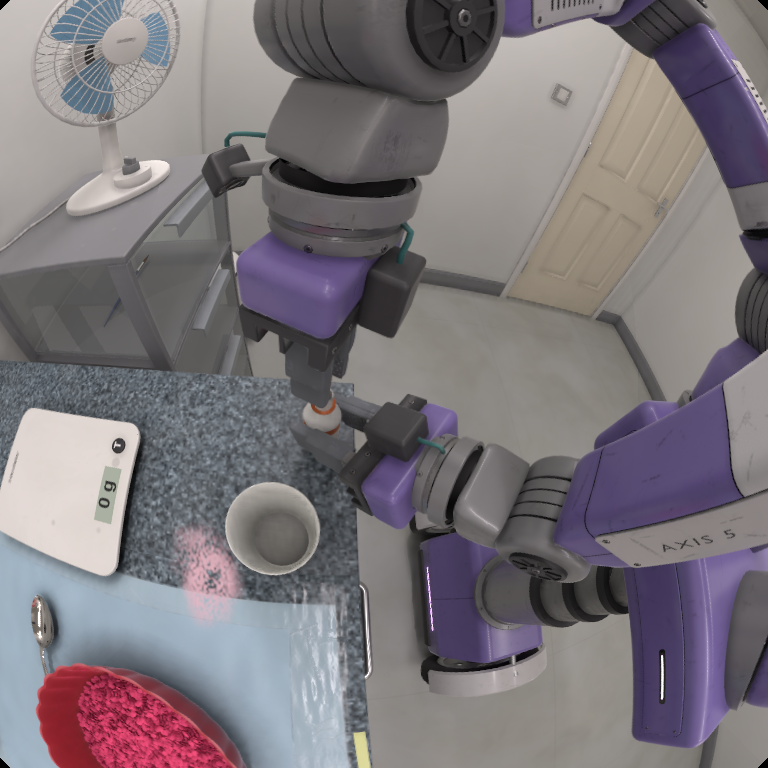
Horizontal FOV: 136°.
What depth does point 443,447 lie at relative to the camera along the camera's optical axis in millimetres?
216

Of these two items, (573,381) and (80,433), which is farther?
(573,381)

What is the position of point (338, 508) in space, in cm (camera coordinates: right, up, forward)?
(-4.5, -12.4, 30.3)

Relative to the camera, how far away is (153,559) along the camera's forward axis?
22.6 cm

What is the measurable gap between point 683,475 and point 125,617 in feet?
1.384

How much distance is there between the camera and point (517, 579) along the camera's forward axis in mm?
499

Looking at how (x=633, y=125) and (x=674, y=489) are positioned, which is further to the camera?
(x=633, y=125)

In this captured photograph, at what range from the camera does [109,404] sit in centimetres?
29.8

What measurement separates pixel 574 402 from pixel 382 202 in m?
1.740

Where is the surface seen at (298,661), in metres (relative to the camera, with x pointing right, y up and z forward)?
(-0.077, -0.249, 0.208)

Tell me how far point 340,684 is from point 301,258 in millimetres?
332

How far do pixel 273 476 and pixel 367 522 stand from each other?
0.784m

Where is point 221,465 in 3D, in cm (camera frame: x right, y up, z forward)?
(-16.9, -8.5, 29.9)

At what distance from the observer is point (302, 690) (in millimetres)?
190

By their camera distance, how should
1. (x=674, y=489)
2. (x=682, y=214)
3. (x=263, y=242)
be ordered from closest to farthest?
(x=674, y=489) → (x=263, y=242) → (x=682, y=214)

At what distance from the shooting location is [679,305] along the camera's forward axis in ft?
4.840

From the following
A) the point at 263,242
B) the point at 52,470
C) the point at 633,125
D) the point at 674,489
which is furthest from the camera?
the point at 633,125

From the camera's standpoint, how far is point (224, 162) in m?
0.135

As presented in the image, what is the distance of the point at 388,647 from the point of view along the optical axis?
76.8 centimetres

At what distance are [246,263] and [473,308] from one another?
176.8 centimetres

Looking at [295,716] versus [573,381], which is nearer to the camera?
[295,716]

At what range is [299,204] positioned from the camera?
0.328ft

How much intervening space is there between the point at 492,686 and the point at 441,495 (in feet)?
2.349
